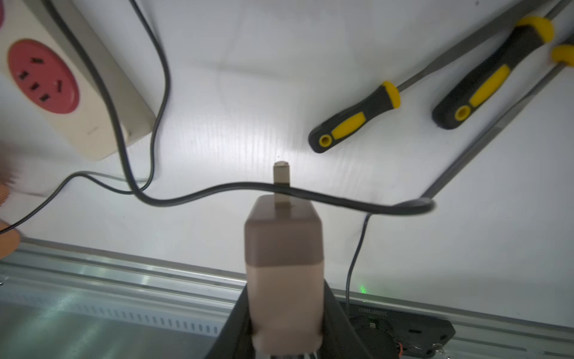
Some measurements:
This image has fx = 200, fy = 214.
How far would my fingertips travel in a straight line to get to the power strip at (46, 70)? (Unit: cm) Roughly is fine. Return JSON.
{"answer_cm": 18}
